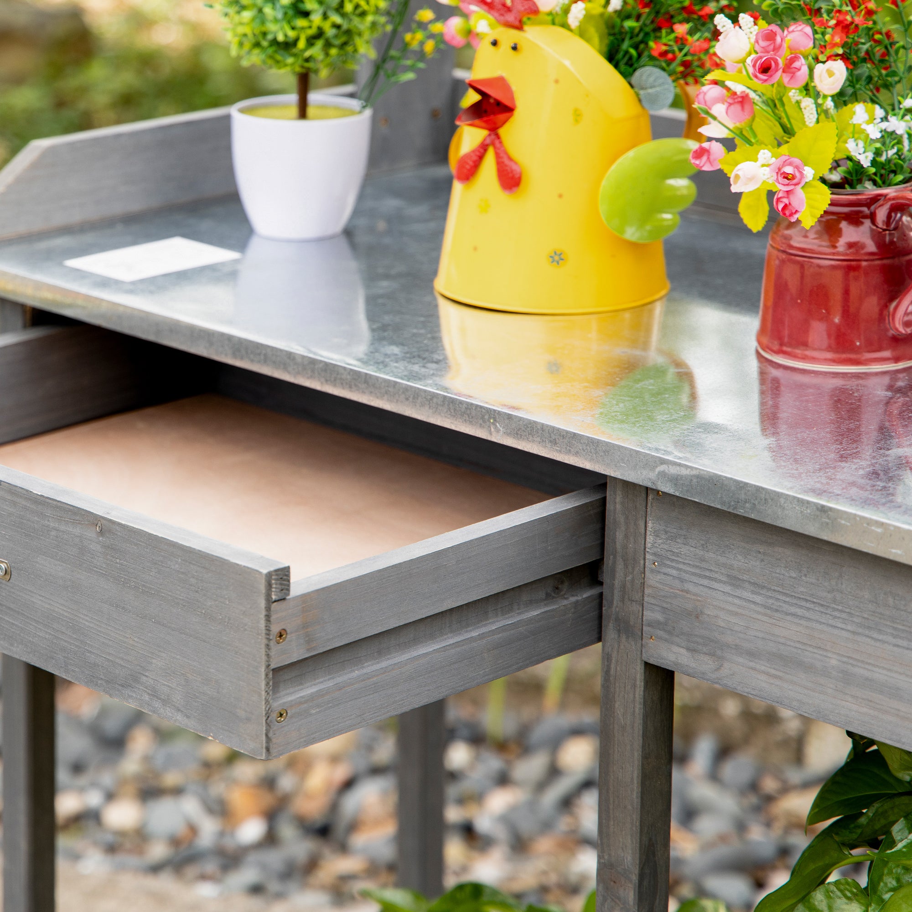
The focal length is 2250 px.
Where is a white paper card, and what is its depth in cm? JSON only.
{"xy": [151, 259], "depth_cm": 138.5}
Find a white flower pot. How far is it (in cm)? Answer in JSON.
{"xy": [300, 167], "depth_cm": 143.2}
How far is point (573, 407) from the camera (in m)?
1.154
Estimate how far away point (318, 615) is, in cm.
106.8
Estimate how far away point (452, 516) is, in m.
1.293
